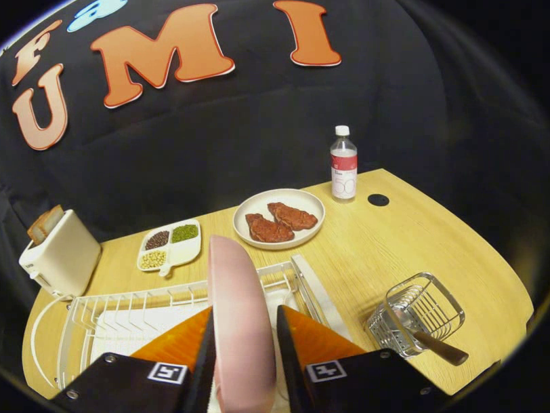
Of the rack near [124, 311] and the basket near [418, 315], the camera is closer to the basket.
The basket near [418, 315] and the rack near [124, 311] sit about 44.9 centimetres from each other.
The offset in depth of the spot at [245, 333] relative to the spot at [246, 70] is -33.3 centimetres.
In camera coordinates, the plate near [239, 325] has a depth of 10.8 centimetres.
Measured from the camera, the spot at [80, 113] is 35.8 centimetres away.
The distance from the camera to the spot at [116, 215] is 54.9 centimetres.
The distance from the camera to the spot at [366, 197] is 50.1 centimetres.
